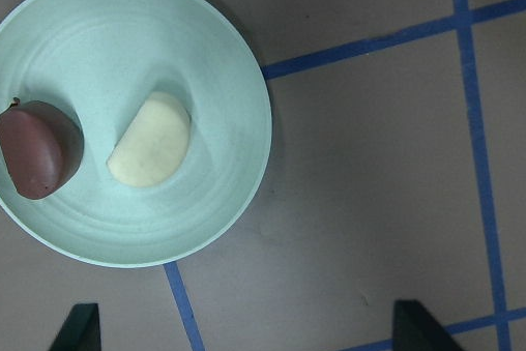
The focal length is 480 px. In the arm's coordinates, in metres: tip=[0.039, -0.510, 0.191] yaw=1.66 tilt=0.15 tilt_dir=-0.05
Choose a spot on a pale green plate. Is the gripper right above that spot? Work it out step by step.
Pale green plate: pixel (97, 40)
Where the gripper would land: (228, 157)
Gap right in the picture ≈ -0.088 m
Gap up in the picture ≈ 0.081 m
Picture right, in the arm's axes = (cos(yaw), sin(yaw)) = (cos(1.66), sin(1.66)) = (-0.089, 0.996)
Picture up, in the arm's axes = (-sin(yaw), cos(yaw)) = (-0.996, -0.089)
Move = gap right · picture right + gap up · picture up = -0.088 · (-0.089, 0.996) + 0.081 · (-0.996, -0.089) = (-0.073, -0.095) m
Target = tip + move = (0.039, -0.510) + (-0.073, -0.095) = (-0.034, -0.605) m
Distance to move = √((-0.073)² + (-0.095)²) = 0.120 m
Lined up (within 0.02 m)? 0.120 ≥ 0.02, so no
